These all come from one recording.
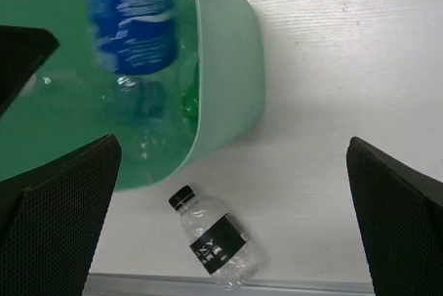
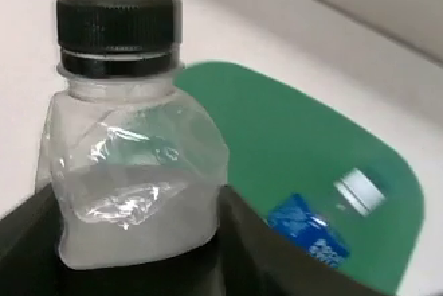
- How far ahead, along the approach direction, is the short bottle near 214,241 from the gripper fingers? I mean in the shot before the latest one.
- 2.9 inches
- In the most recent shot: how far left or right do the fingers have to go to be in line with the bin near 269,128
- 3.6 inches to the right
